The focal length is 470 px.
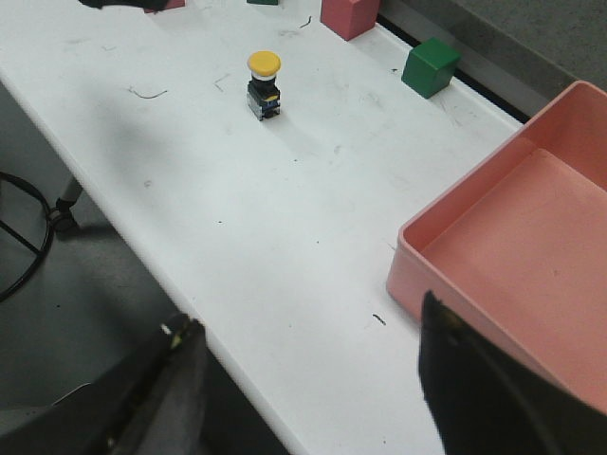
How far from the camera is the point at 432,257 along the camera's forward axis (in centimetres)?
48.5

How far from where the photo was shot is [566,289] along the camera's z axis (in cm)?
47.8

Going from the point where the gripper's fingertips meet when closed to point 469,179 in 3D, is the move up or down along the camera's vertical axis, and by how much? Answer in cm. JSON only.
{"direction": "up", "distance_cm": 6.6}

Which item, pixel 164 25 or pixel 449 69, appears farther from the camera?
pixel 164 25

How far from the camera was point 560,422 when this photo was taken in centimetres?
6.6

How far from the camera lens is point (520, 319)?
0.456 m

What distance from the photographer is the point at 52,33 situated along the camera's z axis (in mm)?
639

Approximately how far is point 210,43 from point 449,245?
16.77 inches

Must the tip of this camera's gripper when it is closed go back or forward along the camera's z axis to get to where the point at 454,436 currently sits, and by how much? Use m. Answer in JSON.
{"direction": "back", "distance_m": 0.023}

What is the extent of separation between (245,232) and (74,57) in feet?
1.149

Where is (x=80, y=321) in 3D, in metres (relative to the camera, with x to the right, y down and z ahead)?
(-0.574, 0.275, 1.227)

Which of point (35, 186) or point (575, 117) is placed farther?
point (35, 186)

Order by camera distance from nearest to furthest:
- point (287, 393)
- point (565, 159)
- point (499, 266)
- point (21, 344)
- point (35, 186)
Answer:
point (287, 393) < point (499, 266) < point (565, 159) < point (21, 344) < point (35, 186)

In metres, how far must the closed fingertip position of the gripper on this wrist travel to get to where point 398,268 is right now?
0.310

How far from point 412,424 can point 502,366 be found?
1.171 feet

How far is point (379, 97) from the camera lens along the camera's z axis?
623 mm

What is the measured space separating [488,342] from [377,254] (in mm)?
399

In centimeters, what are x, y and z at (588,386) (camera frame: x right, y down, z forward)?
(26.2, 15.4, 42.7)

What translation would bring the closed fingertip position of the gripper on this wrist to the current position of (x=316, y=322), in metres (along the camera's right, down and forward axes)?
(0.012, 0.069, 0.327)

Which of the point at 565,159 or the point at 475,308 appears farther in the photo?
the point at 565,159

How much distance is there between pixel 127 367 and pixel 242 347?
35.1cm

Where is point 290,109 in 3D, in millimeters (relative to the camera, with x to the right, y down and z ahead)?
(-13, -137, 598)

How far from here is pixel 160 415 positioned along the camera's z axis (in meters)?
0.087

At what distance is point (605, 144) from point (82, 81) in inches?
24.56

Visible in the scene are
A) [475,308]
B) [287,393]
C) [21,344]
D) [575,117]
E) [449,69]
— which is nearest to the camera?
[475,308]

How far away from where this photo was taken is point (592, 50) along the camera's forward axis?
1.820ft

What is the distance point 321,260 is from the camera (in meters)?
0.481
